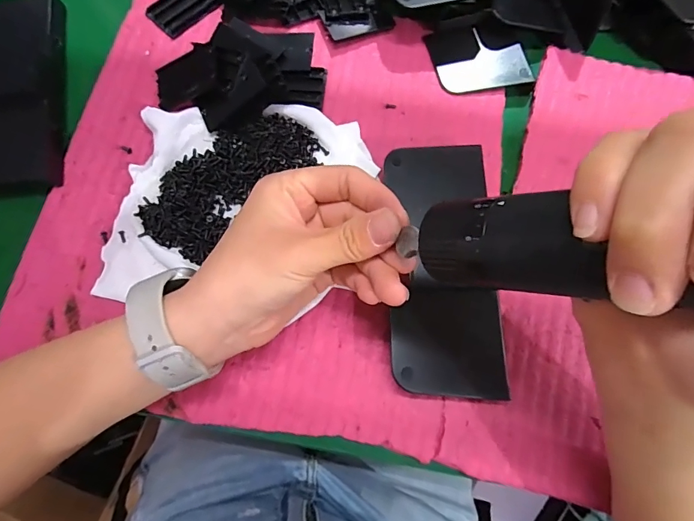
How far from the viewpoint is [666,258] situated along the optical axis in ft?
0.32

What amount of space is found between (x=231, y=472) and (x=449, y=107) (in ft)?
1.35

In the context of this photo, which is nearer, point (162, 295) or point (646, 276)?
point (646, 276)

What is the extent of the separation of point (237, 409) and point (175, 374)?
66 mm

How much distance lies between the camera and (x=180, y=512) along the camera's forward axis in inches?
16.83

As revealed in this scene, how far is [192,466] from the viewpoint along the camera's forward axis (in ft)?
1.50

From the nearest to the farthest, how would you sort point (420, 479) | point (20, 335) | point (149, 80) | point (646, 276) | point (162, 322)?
point (646, 276) < point (162, 322) < point (20, 335) < point (149, 80) < point (420, 479)

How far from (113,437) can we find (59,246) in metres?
0.77

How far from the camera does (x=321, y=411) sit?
26.3 centimetres

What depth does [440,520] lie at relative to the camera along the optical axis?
17.39 inches

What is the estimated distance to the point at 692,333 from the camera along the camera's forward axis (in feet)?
0.38

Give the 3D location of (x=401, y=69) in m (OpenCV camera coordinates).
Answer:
(0.043, -0.153, 0.321)

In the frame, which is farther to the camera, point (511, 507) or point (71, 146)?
point (511, 507)

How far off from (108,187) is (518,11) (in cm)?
34.0

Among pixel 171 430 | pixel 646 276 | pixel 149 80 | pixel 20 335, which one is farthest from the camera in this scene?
pixel 171 430

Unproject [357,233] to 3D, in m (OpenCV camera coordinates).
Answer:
(0.004, -0.013, 0.194)

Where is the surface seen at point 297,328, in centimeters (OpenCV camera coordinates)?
(-3.2, 4.3, 27.3)

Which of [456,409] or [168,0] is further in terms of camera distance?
[168,0]

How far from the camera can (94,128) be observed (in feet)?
0.96

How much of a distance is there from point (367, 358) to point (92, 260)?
19.5 centimetres

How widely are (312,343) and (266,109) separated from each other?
0.551 ft

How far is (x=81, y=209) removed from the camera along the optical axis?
0.28 m

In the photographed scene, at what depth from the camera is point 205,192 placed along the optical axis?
0.929ft
